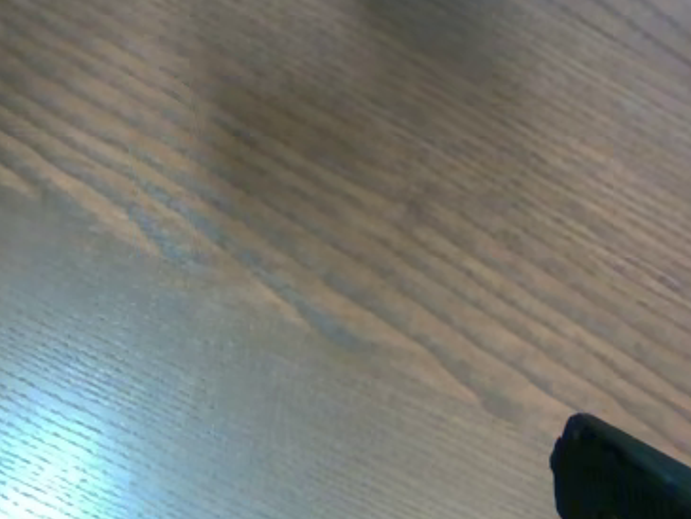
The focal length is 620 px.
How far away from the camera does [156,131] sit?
26.7cm

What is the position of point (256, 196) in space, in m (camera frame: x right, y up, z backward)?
(-0.041, 0.029, -0.276)

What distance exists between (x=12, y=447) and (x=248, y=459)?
102mm

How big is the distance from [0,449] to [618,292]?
29.1 cm

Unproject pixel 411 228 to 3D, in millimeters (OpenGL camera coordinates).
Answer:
(29, 15, -293)

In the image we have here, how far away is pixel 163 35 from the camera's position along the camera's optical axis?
0.269m

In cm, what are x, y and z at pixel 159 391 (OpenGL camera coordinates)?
(-8.2, -5.8, -26.3)

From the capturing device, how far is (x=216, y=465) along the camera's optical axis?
26.8 centimetres

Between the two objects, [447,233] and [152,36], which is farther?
[447,233]

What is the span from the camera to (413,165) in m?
0.294

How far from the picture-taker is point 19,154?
252 mm

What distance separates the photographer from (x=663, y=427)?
12.49 inches

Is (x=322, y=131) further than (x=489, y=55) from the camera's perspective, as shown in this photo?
No

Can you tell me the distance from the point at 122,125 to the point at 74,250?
2.35 inches

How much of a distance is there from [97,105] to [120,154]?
25 millimetres

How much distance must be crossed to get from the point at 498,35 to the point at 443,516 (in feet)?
0.745

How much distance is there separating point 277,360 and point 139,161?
4.27 inches

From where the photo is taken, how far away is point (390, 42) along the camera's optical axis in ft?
0.964

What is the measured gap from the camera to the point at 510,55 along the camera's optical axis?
307 mm

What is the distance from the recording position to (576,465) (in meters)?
0.098
